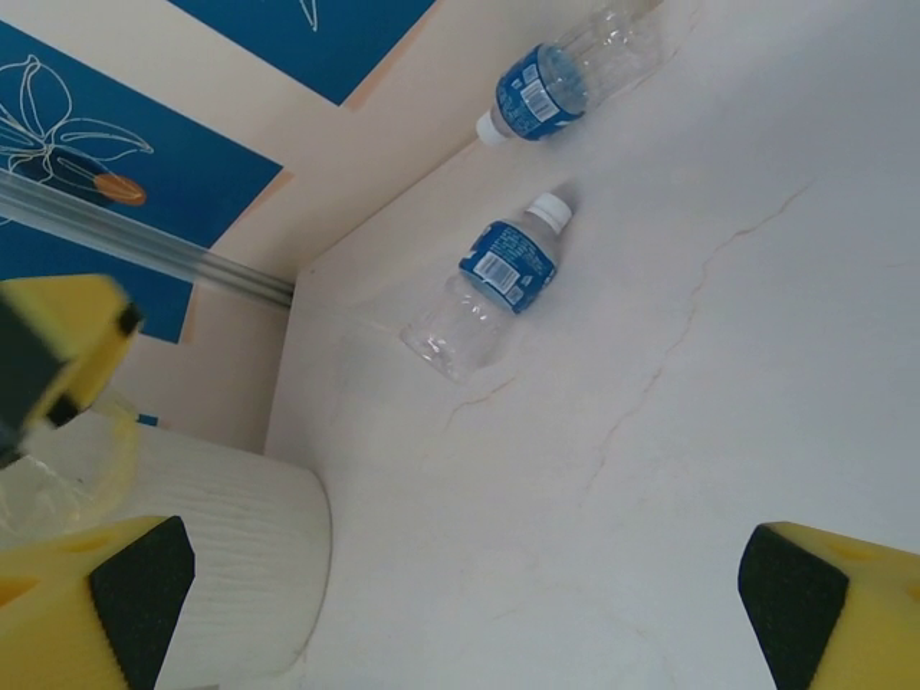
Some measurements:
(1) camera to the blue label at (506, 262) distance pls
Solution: Roughly 406 mm.
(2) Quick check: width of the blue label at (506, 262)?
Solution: Roughly 59 mm.
